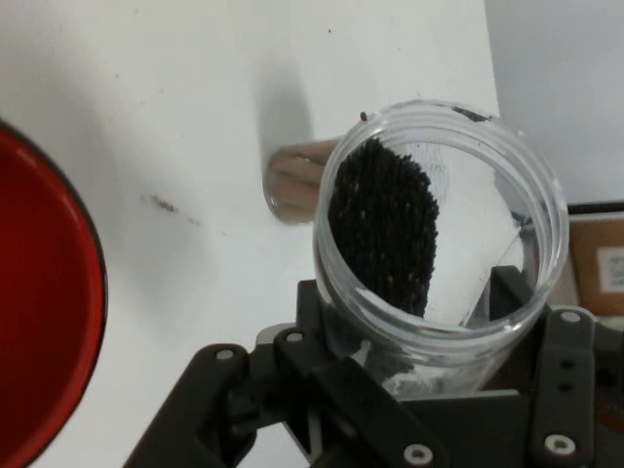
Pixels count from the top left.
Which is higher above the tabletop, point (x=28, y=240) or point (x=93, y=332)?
Point (x=93, y=332).
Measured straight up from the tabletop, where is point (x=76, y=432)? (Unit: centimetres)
Approx. 0.0 cm.
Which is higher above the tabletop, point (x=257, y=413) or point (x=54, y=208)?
Point (x=257, y=413).
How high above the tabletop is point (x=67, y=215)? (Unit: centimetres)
Approx. 5.7 cm.
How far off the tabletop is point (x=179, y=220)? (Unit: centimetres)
Approx. 0.0 cm.
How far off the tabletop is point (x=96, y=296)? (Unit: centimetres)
Approx. 6.0 cm.
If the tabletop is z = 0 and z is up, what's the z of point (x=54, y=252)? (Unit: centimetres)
Approx. 4.7 cm.
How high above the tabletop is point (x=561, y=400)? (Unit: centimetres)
Approx. 26.4 cm.
